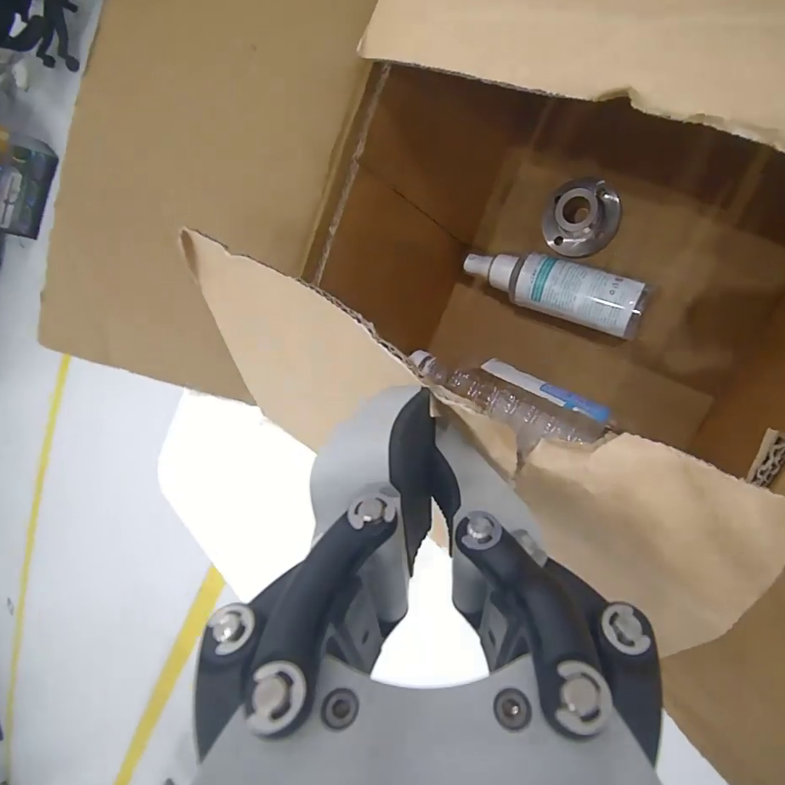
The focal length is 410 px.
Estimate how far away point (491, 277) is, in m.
0.310
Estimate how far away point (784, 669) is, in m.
0.122
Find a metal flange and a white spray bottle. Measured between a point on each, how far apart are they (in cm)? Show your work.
Metal flange: at (581, 215), depth ≈ 29.3 cm
White spray bottle: at (561, 286), depth ≈ 28.0 cm
Difference in the image plane ≈ 6.1 cm
Depth difference = 29.3 - 28.0 = 1.3 cm
Total distance = sqrt(difference in the image plane^2 + depth difference^2) = sqrt(6.1^2 + 1.3^2) = 6.2 cm
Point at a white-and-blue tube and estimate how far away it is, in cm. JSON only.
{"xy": [551, 390], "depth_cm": 27.7}
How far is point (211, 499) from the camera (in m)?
0.531
